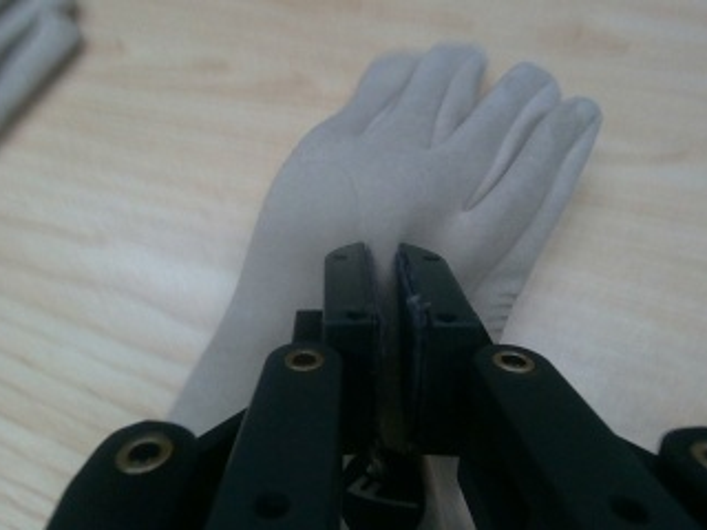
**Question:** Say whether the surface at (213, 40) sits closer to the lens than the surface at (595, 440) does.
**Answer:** No.

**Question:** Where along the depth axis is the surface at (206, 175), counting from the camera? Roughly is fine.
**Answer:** 7 inches.

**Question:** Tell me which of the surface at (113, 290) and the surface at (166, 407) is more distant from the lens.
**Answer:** The surface at (113, 290).

